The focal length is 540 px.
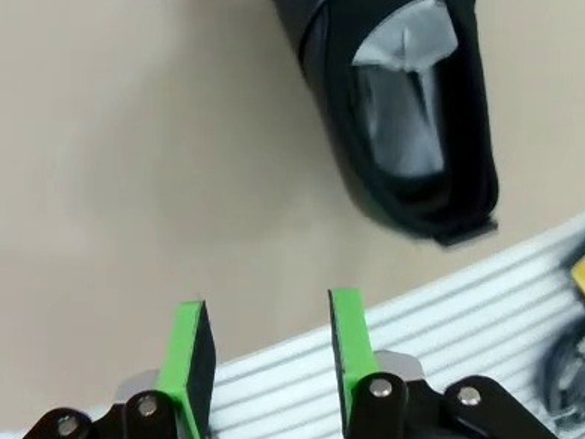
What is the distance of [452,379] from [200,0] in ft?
1.618

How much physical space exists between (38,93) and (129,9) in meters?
0.065

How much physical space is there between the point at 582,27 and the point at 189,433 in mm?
328

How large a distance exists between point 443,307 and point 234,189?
31.7 centimetres

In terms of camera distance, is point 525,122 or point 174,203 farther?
point 525,122

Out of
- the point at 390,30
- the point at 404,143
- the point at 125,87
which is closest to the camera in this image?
the point at 390,30

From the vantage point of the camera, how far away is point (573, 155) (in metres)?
0.334

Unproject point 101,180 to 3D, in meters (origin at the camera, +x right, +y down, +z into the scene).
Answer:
(-0.103, -0.020, 0.280)

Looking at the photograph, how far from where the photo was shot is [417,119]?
0.768ft

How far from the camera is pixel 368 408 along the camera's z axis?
0.322 ft

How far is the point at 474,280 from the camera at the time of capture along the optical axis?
0.526 meters

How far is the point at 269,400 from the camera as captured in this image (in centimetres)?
53.9

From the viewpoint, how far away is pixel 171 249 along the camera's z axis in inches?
11.97

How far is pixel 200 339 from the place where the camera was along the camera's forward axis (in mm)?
131

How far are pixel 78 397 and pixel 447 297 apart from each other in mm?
357

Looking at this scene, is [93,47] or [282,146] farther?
[282,146]

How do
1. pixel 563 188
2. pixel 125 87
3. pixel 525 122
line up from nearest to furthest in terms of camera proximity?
pixel 125 87 → pixel 525 122 → pixel 563 188

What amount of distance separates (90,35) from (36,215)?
105 mm

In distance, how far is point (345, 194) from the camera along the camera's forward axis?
31.1cm

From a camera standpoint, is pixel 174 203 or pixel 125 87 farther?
pixel 174 203

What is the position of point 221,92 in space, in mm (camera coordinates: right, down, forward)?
(-37, -66, 275)

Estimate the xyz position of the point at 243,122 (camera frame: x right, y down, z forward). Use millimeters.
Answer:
(-26, -51, 283)

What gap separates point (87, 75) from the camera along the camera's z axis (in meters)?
0.257
